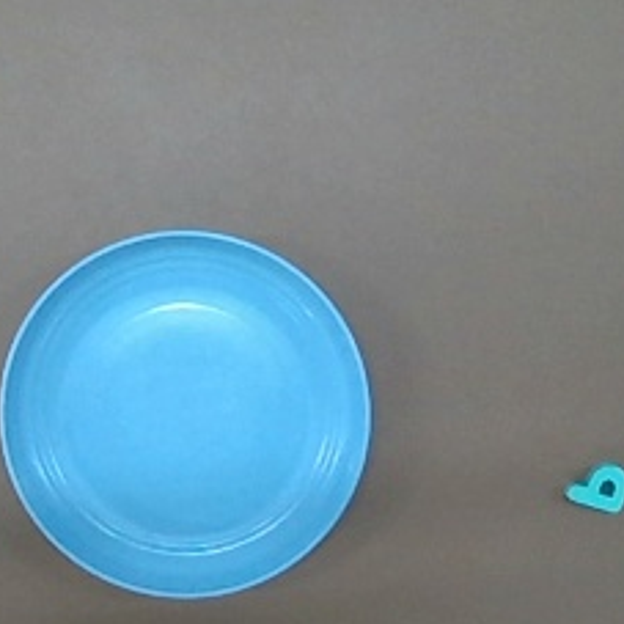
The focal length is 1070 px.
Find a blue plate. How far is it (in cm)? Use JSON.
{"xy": [182, 383], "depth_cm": 58.6}
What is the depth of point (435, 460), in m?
0.59
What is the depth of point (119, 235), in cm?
58.7
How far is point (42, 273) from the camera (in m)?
0.59
